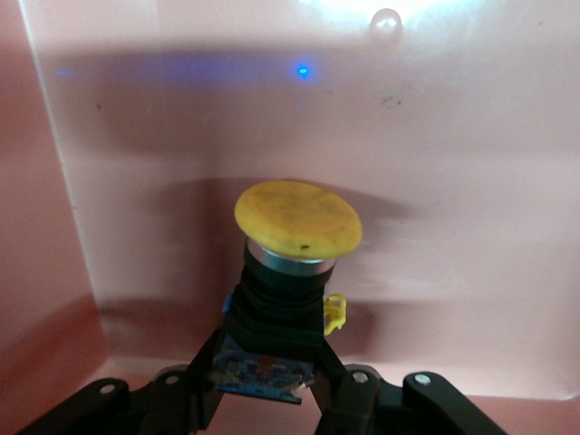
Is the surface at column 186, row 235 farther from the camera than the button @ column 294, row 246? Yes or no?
yes
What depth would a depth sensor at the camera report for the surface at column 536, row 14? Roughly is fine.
9 centimetres
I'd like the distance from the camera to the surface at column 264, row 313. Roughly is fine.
12 centimetres
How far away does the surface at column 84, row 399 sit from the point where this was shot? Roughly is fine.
10 centimetres
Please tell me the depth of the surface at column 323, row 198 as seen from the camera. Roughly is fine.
11 centimetres
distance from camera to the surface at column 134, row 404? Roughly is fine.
11 centimetres
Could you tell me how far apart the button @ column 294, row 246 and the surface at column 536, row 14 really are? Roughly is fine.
9 centimetres
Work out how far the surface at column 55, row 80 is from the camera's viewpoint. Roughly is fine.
11 centimetres
